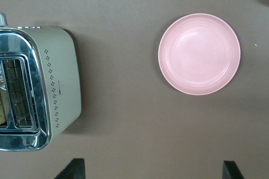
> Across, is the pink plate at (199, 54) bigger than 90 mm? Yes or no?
Yes.
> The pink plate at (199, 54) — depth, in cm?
58.7 cm, roughly.
